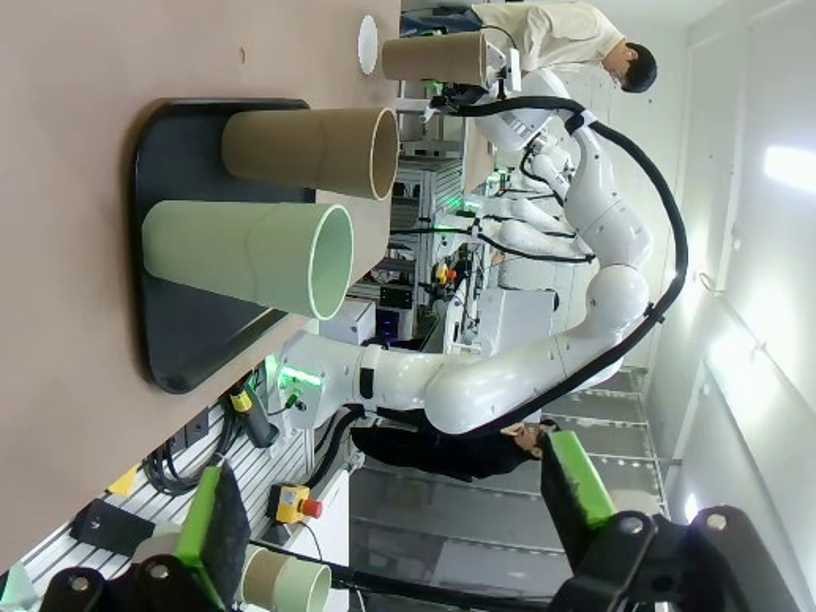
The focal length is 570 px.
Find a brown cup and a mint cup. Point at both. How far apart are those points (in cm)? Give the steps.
Brown cup: at (333, 150), depth: about 47.9 cm
Mint cup: at (270, 256), depth: about 38.2 cm
Difference across the image: about 9.4 cm
Depth difference = 47.9 - 38.2 = 9.7 cm
Straight-line distance = sqrt(difference across the image^2 + depth difference^2) = sqrt(9.4^2 + 9.7^2) = 13.5 cm
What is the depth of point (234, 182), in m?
0.563
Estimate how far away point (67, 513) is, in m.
0.361
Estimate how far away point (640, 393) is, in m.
4.679
